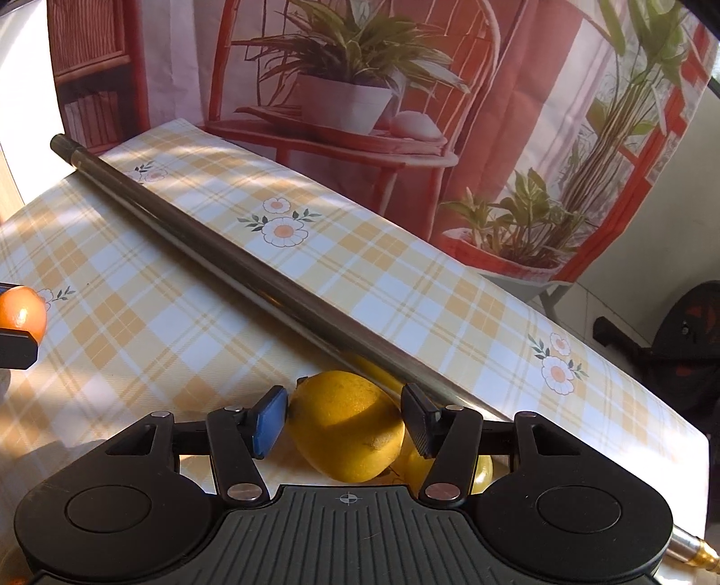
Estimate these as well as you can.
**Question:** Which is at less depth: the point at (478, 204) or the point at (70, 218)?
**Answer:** point at (70, 218)

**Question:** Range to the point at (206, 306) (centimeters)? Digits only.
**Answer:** 22.7

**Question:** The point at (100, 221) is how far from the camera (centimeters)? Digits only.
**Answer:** 25.9

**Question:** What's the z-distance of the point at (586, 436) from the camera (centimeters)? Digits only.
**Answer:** 20.9

